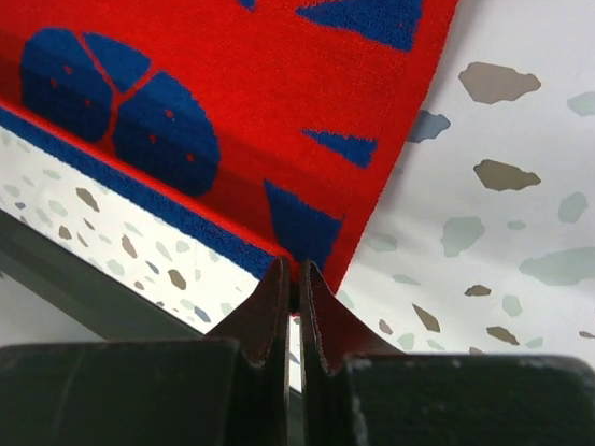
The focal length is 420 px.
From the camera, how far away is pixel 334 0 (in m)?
0.12

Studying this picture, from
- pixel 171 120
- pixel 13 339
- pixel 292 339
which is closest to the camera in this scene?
pixel 292 339

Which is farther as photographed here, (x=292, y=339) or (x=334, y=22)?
(x=334, y=22)

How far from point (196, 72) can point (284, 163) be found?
48 millimetres

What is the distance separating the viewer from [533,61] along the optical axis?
0.367 ft

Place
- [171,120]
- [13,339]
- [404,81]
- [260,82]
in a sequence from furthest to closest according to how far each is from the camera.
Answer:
1. [13,339]
2. [171,120]
3. [260,82]
4. [404,81]

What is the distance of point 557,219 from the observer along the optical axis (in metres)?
0.14

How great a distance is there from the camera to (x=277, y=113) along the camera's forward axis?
0.504 ft

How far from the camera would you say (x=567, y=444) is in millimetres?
29

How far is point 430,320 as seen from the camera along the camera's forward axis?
0.19 metres

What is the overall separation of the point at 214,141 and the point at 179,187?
3.2cm

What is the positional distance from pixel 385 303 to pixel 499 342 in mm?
50

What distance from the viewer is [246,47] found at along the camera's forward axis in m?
0.15

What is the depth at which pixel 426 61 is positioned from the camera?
0.12 metres

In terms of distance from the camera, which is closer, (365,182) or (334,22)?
(334,22)

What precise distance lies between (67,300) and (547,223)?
401 millimetres

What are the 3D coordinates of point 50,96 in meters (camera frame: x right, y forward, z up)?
(-0.122, 0.206, 0.062)

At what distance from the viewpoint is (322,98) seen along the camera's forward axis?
0.14 m

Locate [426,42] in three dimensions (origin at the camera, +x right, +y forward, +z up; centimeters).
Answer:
(3.7, 11.9, 5.2)

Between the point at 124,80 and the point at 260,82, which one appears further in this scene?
the point at 124,80

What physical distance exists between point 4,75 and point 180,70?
118 mm

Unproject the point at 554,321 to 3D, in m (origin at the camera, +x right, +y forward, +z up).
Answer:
(0.098, 0.159, -0.038)

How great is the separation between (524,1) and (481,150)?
44mm
